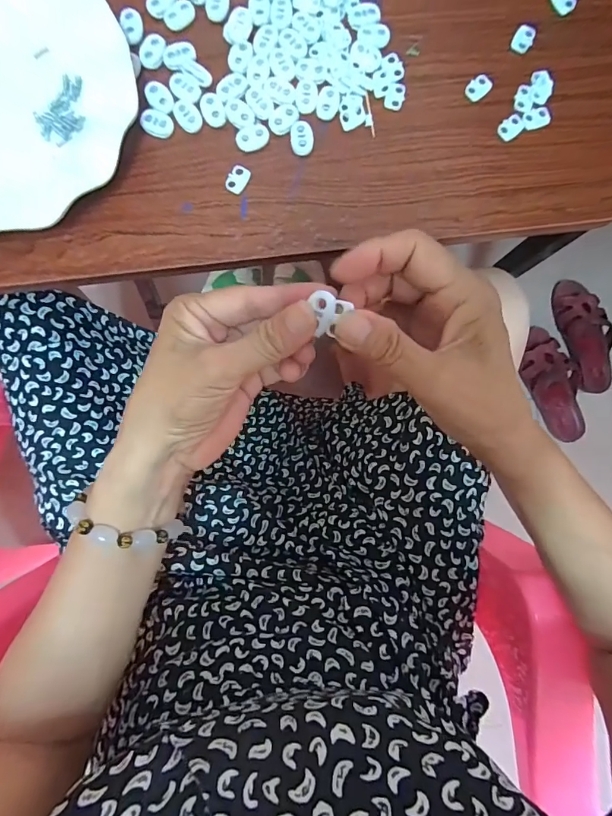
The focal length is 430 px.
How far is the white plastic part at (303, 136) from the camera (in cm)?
29.7
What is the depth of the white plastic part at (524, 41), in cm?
30.6
